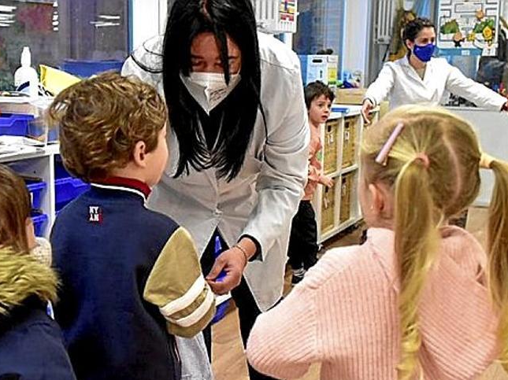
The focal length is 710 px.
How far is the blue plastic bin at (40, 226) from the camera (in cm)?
216.0
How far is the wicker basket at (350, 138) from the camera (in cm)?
443.2
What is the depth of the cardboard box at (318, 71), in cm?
446.5
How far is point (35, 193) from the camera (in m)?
2.135
